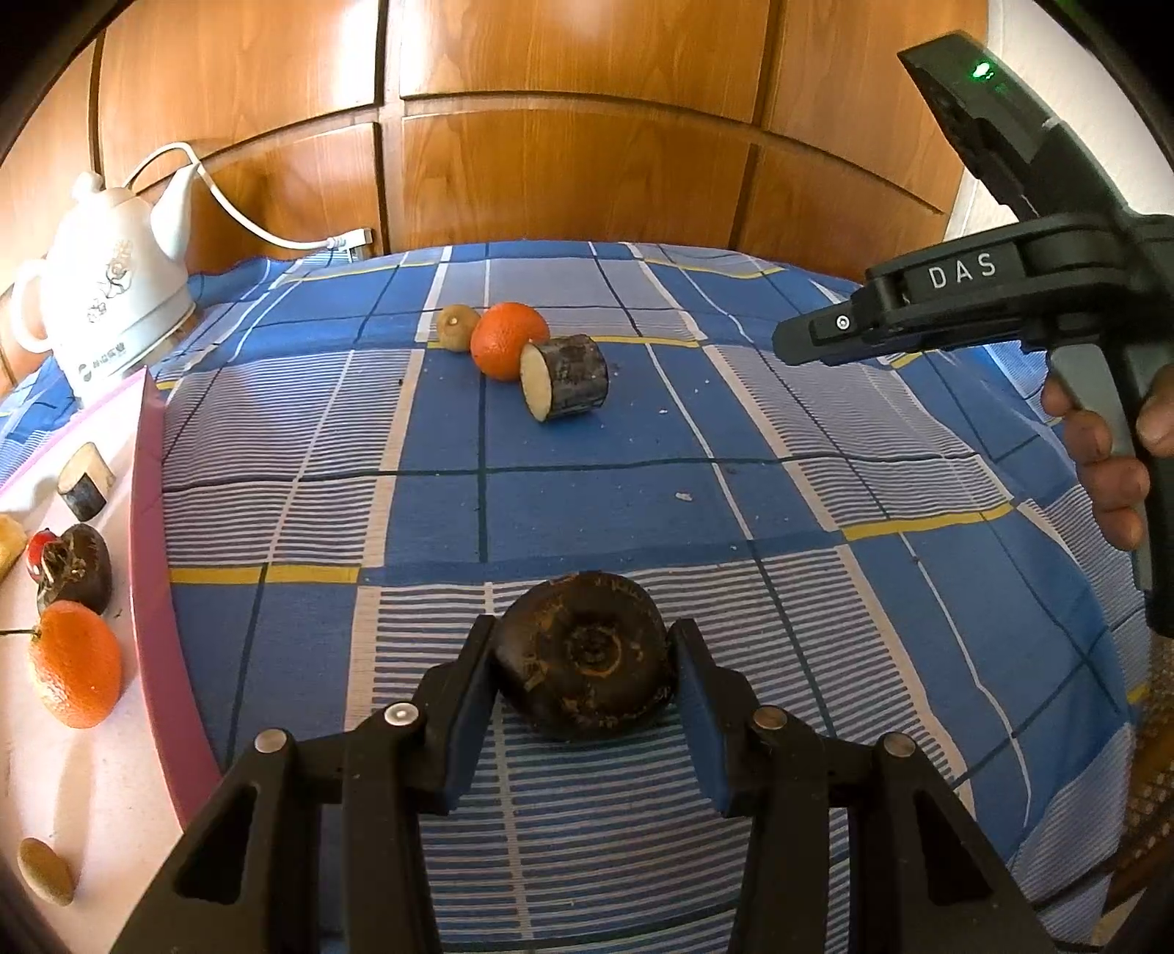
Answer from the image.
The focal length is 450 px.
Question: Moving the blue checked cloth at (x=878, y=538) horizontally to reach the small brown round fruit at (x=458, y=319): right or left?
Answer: Left

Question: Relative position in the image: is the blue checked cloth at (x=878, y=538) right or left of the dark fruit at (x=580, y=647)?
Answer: Right

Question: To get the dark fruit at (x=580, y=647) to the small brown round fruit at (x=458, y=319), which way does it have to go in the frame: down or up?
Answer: Up

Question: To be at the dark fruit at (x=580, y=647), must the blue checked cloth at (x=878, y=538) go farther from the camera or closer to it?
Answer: Closer

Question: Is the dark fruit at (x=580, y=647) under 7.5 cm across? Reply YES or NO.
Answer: YES

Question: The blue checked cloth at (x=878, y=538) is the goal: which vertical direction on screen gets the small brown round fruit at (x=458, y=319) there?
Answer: Down

